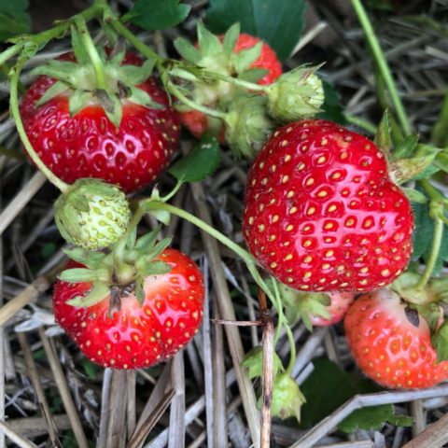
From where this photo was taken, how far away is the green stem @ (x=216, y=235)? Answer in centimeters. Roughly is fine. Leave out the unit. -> 20
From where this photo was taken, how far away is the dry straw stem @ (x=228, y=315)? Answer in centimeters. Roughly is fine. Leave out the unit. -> 23
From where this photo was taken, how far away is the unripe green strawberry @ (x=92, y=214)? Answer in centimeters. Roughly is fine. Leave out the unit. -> 19
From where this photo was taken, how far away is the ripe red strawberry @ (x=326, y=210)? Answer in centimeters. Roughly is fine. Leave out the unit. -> 19
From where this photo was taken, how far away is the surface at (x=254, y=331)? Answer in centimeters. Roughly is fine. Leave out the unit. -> 23
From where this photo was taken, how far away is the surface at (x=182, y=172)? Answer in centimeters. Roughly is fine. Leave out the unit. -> 22
